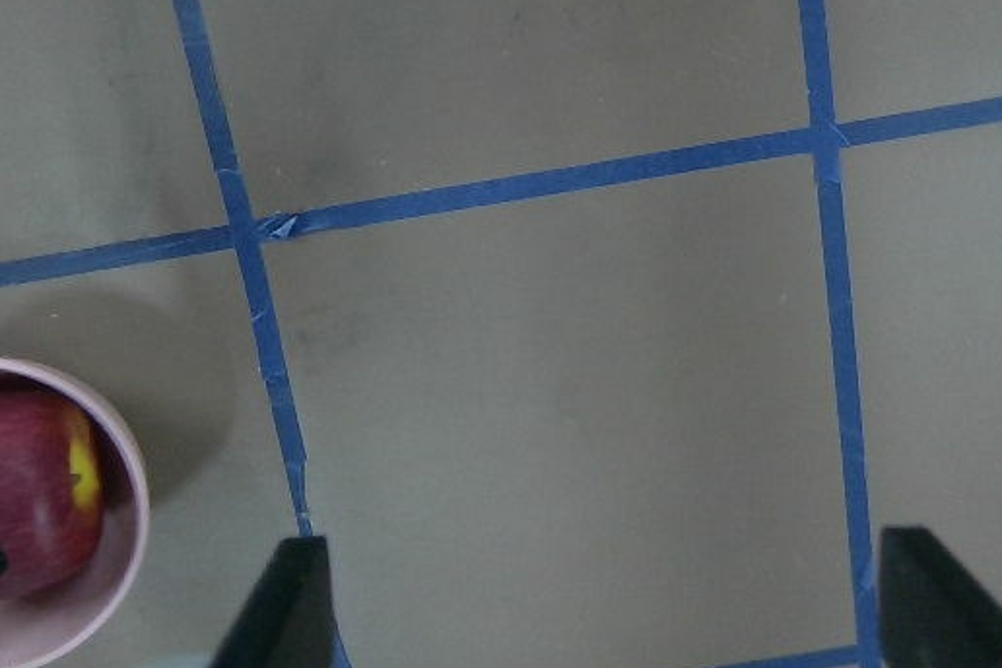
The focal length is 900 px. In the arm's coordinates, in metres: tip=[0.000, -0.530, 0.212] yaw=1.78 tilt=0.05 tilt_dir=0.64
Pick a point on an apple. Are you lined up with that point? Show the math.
Apple: at (8, 457)
Where the gripper would land: (556, 298)
Error right in the image ~ -0.201 m
Error up in the image ~ -0.043 m
Image right, in the arm's axes = (cos(yaw), sin(yaw)) = (cos(1.78), sin(1.78)) = (-0.208, 0.978)
Image up, in the arm's axes = (-sin(yaw), cos(yaw)) = (-0.978, -0.208)
Move = error right * image right + error up * image up = -0.201 * (-0.208, 0.978) + (-0.043) * (-0.978, -0.208) = (0.084, -0.188) m
New position = tip + move = (0.000, -0.530) + (0.084, -0.188) = (0.084, -0.718) m
Distance to move = sqrt(0.084**2 + (-0.188)**2) = 0.206 m
Lined up (within 0.02 m)? 0.206 >= 0.02, so no
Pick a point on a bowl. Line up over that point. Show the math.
Bowl: at (37, 628)
Where the gripper would land: (556, 298)
Error right in the image ~ -0.205 m
Error up in the image ~ -0.117 m
Image right, in the arm's axes = (cos(yaw), sin(yaw)) = (cos(1.78), sin(1.78)) = (-0.208, 0.978)
Image up, in the arm's axes = (-sin(yaw), cos(yaw)) = (-0.978, -0.208)
Move = error right * image right + error up * image up = -0.205 * (-0.208, 0.978) + (-0.117) * (-0.978, -0.208) = (0.157, -0.176) m
New position = tip + move = (0.000, -0.530) + (0.157, -0.176) = (0.157, -0.706) m
Distance to move = sqrt(0.157**2 + (-0.176)**2) = 0.236 m
Lined up to begin with (within 0.02 m)? 0.236 >= 0.02, so no
